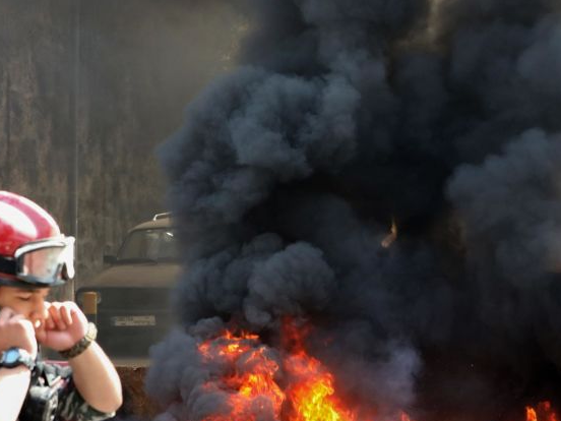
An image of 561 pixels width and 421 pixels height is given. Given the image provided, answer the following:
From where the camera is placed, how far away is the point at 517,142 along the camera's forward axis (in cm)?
953

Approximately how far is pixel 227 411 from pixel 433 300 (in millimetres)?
2296

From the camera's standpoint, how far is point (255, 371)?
27.2 feet

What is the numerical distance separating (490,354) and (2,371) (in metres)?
7.32

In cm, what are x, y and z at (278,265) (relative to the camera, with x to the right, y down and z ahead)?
(-1, 39, 884)

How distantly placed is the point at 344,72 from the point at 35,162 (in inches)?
465

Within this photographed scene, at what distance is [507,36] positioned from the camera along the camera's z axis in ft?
32.8

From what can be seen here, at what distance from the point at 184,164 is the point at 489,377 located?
2873 mm

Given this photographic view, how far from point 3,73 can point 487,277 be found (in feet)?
38.6

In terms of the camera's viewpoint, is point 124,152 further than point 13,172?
Yes

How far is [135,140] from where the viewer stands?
23398mm

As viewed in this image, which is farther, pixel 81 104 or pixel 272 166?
pixel 81 104

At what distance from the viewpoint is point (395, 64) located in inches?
403

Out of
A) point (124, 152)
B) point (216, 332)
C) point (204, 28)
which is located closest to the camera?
point (216, 332)

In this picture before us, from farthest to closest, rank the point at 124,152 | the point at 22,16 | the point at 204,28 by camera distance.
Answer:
the point at 124,152
the point at 22,16
the point at 204,28

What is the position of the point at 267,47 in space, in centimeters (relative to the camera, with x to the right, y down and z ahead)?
(-10, -135, 1038)

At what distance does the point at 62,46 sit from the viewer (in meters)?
20.3

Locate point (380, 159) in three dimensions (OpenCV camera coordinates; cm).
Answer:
(79, -41, 985)

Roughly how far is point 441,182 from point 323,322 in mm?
1679

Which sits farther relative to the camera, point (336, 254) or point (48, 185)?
point (48, 185)

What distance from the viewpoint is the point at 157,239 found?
1517 centimetres

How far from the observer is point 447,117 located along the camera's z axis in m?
10.1

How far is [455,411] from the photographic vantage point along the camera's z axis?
9.41 metres
